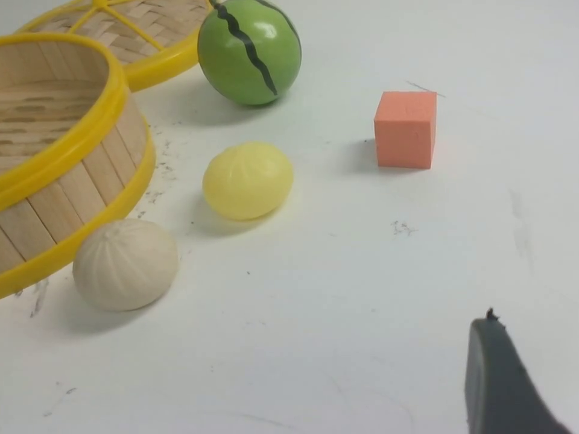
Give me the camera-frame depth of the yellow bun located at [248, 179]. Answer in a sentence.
The z-distance from the camera to the yellow bun located at [248, 179] is 30.8 centimeters.

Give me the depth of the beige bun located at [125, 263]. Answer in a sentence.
The z-distance from the camera to the beige bun located at [125, 263] is 27.8 centimeters.

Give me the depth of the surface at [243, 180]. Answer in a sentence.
The z-distance from the camera to the surface at [243, 180] is 30.8 centimeters.

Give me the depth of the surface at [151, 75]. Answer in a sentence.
The z-distance from the camera to the surface at [151, 75] is 47.2 centimeters.

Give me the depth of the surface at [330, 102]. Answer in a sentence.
The z-distance from the camera to the surface at [330, 102] is 41.3 centimeters.

